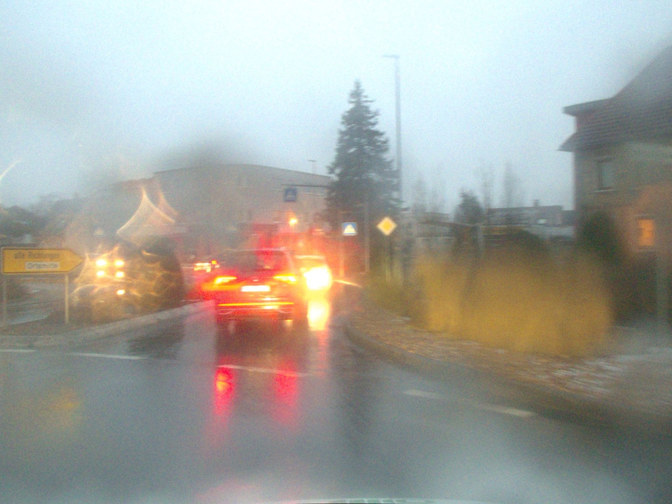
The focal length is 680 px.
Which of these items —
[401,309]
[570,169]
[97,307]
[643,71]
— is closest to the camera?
[643,71]

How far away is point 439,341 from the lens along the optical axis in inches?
421

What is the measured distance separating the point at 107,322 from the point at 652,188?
10.7 m

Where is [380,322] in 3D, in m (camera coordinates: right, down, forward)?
(0.91, 1.37, 13.92)

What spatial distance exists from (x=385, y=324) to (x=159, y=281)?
25.7 ft

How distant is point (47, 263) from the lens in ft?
44.3

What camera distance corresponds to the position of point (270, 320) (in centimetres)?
1310

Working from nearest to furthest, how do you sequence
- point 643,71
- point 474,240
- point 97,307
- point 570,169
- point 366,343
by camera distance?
point 643,71
point 366,343
point 97,307
point 474,240
point 570,169

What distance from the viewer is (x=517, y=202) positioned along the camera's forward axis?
73.0 feet

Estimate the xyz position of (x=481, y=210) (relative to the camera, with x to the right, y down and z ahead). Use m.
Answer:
(5.45, -1.49, 25.37)

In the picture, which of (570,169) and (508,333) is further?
(570,169)

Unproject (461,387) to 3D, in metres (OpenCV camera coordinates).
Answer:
(1.48, 1.52, 7.97)

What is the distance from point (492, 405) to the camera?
22.5 feet

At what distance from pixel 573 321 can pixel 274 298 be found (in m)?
5.98

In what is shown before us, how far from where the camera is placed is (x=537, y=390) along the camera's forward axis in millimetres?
7111

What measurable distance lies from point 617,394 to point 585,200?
105ft

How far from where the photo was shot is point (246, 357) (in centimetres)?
1311

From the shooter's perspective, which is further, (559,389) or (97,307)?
(97,307)

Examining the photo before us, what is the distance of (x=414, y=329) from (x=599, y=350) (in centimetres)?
415

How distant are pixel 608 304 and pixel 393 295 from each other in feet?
30.8

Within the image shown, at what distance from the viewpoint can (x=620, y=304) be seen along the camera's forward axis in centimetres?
1123

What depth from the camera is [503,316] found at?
10.6 meters

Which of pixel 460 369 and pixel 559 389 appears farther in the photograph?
pixel 460 369
